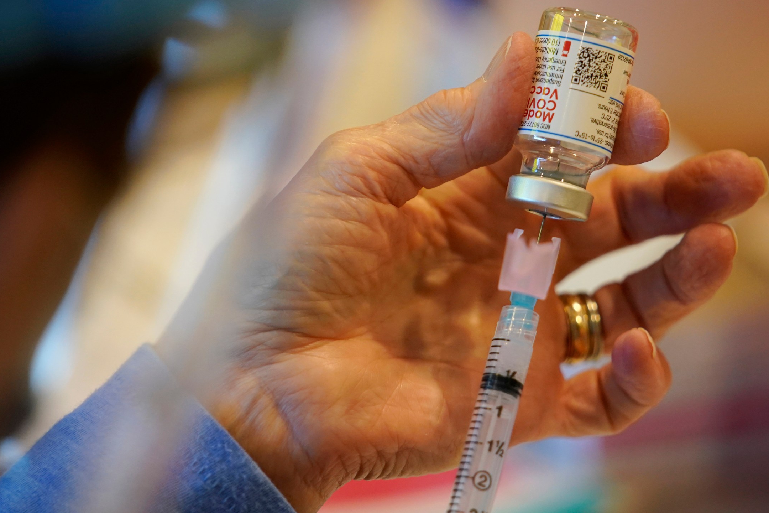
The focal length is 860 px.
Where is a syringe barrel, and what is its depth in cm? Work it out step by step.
Position in the image: (513, 342)
Edge pixels: (506, 376), (522, 307)
Size in the image = √((522 − 506)² + (376 − 307)²) = 71 px
Real size ≈ 1.6 cm
Depth = focal length × real size ÷ size in the image = 860 × 1.6 ÷ 71 = 19.4 cm
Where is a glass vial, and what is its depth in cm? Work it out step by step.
Position in the image: (571, 109)
Edge pixels: (546, 213), (594, 13)
Size in the image = √((594 − 546)² + (213 − 13)²) = 206 px
Real size ≈ 4.5 cm
Depth = focal length × real size ÷ size in the image = 860 × 4.5 ÷ 206 = 18.8 cm
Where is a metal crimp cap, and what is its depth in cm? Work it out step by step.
Position in the image: (550, 197)
Edge pixels: (507, 187), (591, 207)
Size in the image = √((591 − 507)² + (207 − 187)²) = 86 px
Real size ≈ 1.9 cm
Depth = focal length × real size ÷ size in the image = 860 × 1.9 ÷ 86 = 19.0 cm
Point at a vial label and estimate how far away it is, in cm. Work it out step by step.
Position in the image: (577, 90)
Edge pixels: (575, 149), (580, 35)
Size in the image = √((580 − 575)² + (149 − 35)²) = 114 px
Real size ≈ 2.5 cm
Depth = focal length × real size ÷ size in the image = 860 × 2.5 ÷ 114 = 18.9 cm
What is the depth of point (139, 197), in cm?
25.9
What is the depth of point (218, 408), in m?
0.206
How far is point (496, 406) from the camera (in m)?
0.198
